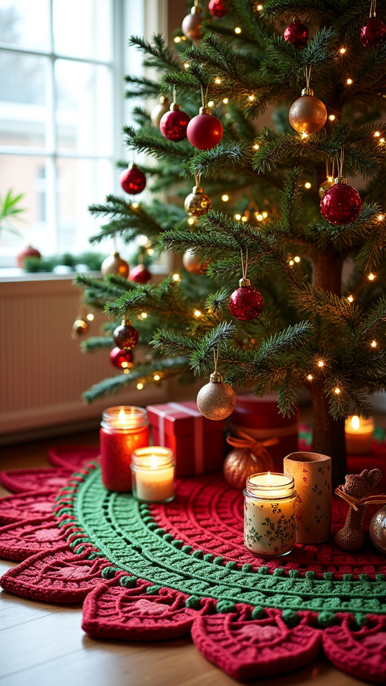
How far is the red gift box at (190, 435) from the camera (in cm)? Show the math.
Endpoints: (151, 438), (223, 438)
True size: about 20.6 cm
Size in the image = 223 - 151 = 72 px
Focal length: about 700 px
Depth = focal length * true size / size in the image = 700 * 20.6 / 72 = 200.3 cm
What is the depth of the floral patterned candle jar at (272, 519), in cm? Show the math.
Endpoints: (269, 471), (269, 555)
True size: about 17.8 cm
Size in the image = 555 - 471 = 84 px
Depth = focal length * true size / size in the image = 700 * 17.8 / 84 = 148.3 cm
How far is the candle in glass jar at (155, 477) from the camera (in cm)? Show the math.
Endpoints: (152, 446), (152, 503)
True size: about 14.5 cm
Size in the image = 503 - 446 = 57 px
Depth = focal length * true size / size in the image = 700 * 14.5 / 57 = 178.1 cm
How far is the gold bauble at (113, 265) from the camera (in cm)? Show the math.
Endpoints: (100, 266), (129, 266)
True size: about 8.3 cm
Size in the image = 129 - 100 = 29 px
Depth = focal length * true size / size in the image = 700 * 8.3 / 29 = 200.3 cm
